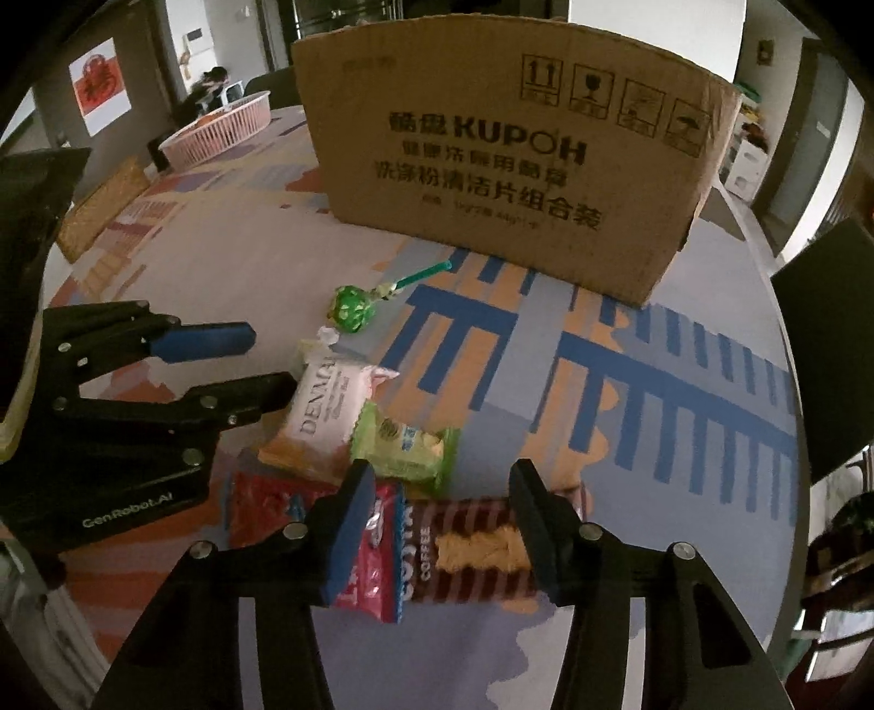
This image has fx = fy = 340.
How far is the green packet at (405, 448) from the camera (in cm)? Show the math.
Real size ≈ 4.3 cm
Opposite edges: (354, 432), (453, 464)
Apparent size = √((453 − 354)² + (464 − 432)²) = 104 px
Distance = focal length × real size / apparent size = 340 × 4.3 / 104 = 14.1 cm
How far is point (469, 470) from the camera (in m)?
0.140
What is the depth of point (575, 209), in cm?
14.7
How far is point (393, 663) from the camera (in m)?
0.098
